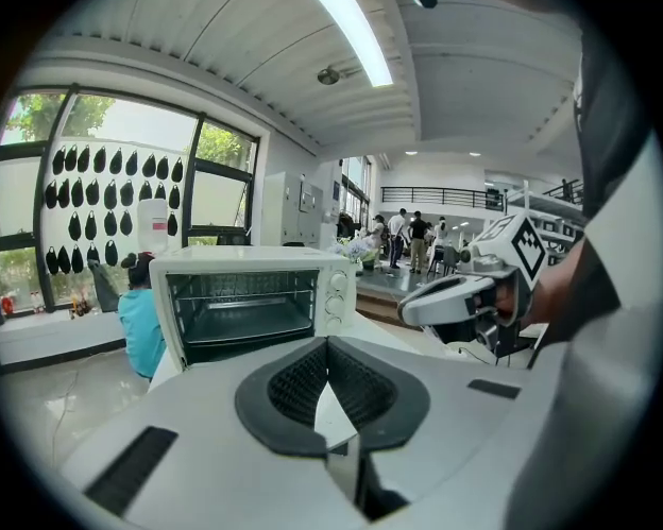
From the viewpoint of this photo, point (308, 185) is two hundred twenty-six centimetres away.
Point (322, 126) and point (249, 323) are three hundred ten centimetres apart.
The distance from the camera to point (379, 311) is two hundred twenty-one centimetres.
The distance between the lens and point (298, 270) is thirty-five centimetres.
In terms of distance to the camera, between point (426, 206) and point (322, 126) the larger belongs to point (426, 206).
